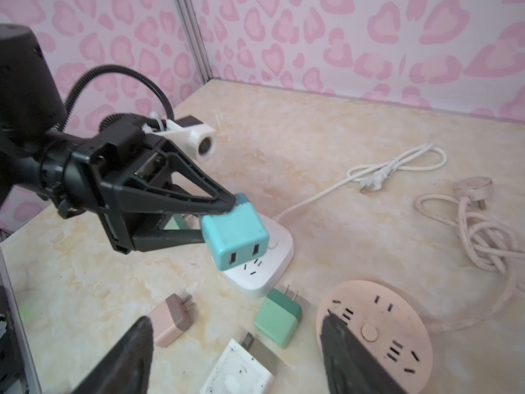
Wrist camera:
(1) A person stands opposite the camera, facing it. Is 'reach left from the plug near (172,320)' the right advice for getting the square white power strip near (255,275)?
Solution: yes
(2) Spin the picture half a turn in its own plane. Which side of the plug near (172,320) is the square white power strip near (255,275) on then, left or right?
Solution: left
